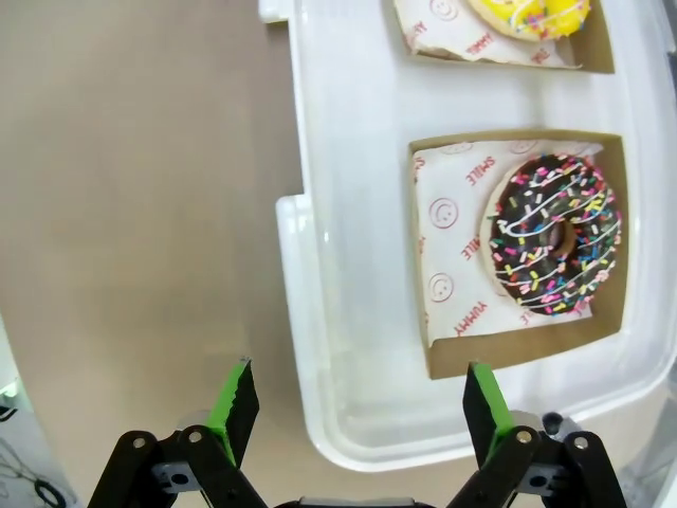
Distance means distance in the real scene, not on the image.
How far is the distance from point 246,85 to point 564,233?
0.669ft

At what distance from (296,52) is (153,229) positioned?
0.441ft

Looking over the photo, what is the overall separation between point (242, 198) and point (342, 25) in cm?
11.7

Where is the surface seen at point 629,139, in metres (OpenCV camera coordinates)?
(0.211, -0.090, 0.210)

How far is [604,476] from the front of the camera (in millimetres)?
65

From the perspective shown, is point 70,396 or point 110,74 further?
point 70,396

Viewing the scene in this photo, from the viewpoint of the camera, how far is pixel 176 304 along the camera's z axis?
228 millimetres

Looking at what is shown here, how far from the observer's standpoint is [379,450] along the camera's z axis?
9.13 inches

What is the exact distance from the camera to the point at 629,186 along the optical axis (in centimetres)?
21.6

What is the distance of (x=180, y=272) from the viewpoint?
0.224 meters

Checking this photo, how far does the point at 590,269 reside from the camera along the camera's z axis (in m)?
0.188

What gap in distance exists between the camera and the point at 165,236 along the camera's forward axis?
0.220 m

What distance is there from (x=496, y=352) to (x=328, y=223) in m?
0.128

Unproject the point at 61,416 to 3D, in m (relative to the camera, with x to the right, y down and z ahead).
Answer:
(-0.234, 0.129, 0.244)

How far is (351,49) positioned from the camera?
0.638 feet

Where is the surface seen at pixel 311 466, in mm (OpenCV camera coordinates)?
(-20, 150, 257)

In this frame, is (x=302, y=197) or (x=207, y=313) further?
(x=207, y=313)

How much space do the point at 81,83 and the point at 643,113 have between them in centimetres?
40.3

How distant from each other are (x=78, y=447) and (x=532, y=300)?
366mm

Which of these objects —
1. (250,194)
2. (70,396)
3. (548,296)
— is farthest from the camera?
(70,396)

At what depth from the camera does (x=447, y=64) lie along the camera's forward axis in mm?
198

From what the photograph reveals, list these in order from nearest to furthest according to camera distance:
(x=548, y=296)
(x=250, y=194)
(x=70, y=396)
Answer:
(x=548, y=296) < (x=250, y=194) < (x=70, y=396)

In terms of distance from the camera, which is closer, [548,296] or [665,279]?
[548,296]
